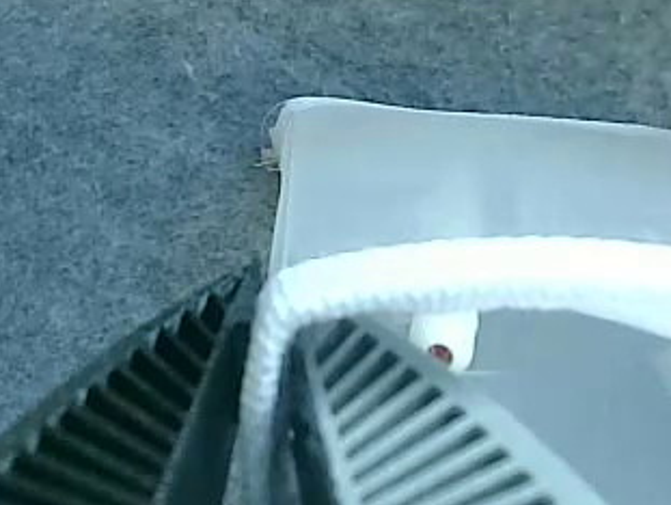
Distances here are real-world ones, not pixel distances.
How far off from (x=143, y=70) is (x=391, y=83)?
0.080 m

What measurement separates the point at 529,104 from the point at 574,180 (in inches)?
1.53

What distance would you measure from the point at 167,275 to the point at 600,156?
0.133 meters

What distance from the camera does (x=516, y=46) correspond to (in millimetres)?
315

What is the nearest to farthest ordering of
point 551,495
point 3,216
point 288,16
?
point 551,495 → point 3,216 → point 288,16

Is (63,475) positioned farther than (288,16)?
No

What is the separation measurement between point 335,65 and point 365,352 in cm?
20.6

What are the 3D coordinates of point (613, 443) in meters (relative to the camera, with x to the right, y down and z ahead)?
(0.070, 0.048, 0.257)

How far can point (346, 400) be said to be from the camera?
0.110 metres

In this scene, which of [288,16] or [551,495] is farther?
[288,16]

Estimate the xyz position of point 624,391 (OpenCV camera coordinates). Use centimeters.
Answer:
(7.5, 3.5, 26.2)

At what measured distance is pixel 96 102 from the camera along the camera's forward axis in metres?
0.303

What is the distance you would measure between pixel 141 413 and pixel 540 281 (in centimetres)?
4.7

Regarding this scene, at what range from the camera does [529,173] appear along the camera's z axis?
28.1 centimetres

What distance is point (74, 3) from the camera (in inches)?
12.40

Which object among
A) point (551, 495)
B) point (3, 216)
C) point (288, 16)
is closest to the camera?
point (551, 495)

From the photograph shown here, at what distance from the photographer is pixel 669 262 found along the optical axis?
115 mm

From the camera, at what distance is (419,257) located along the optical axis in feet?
0.381

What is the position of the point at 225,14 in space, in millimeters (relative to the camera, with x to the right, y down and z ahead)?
(-36, -79, 316)

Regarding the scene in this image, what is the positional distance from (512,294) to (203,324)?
41 millimetres

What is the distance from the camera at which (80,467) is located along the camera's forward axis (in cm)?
9.8

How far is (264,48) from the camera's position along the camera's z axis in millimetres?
312
